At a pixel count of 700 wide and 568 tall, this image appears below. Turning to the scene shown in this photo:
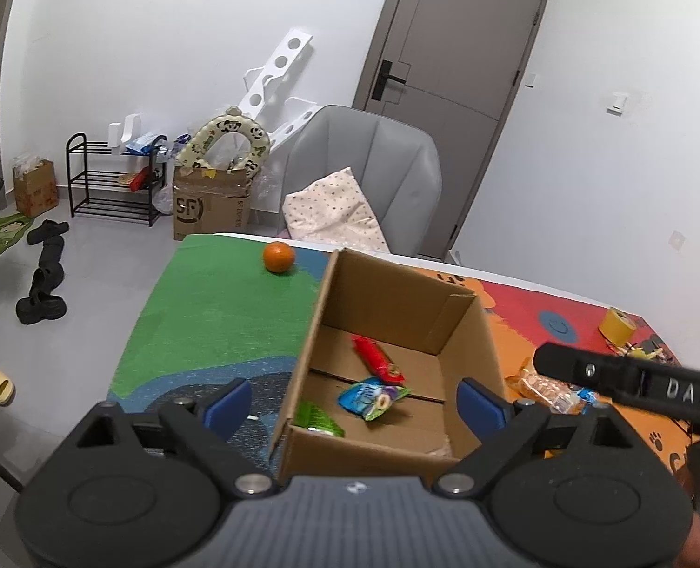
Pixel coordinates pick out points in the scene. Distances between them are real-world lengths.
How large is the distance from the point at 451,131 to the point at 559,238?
0.925 meters

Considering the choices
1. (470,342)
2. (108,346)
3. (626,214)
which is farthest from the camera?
(108,346)

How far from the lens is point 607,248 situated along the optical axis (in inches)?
39.43

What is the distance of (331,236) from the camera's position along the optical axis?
3.268 ft

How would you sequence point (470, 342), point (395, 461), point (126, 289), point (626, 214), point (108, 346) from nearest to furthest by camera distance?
1. point (395, 461)
2. point (470, 342)
3. point (626, 214)
4. point (108, 346)
5. point (126, 289)

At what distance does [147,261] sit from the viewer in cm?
151.3

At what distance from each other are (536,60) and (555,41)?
0.615 feet

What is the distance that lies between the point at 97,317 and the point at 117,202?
92.5 centimetres

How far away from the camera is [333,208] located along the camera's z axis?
39.22 inches

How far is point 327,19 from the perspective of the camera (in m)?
1.395

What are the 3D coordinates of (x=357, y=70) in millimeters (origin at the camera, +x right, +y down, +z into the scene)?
(38, -1133, 1584)

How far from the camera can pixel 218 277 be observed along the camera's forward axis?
1.379 feet

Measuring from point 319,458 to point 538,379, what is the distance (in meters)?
0.311

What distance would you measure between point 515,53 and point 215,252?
6.668 feet

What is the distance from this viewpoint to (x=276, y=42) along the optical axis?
143.7cm

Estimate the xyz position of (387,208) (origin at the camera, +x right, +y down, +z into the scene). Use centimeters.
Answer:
(11.7, -24.1, 107.8)

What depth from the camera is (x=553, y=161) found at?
4.402 feet

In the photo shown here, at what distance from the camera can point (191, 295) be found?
1.241ft

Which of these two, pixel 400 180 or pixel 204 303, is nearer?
pixel 204 303

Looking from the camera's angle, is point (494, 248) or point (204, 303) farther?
point (494, 248)

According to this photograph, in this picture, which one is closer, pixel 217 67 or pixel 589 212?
pixel 589 212

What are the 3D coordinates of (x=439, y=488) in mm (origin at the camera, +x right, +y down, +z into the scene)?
(17, 39, 57)

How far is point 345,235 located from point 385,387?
29.33 inches
